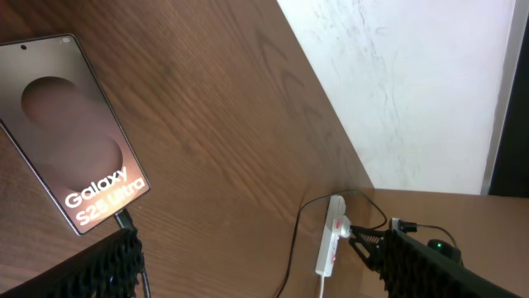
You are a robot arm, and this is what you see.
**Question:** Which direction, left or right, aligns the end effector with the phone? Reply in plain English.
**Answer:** For the phone, it's left.

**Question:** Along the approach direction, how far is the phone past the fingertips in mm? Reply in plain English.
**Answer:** About 139 mm along the axis.

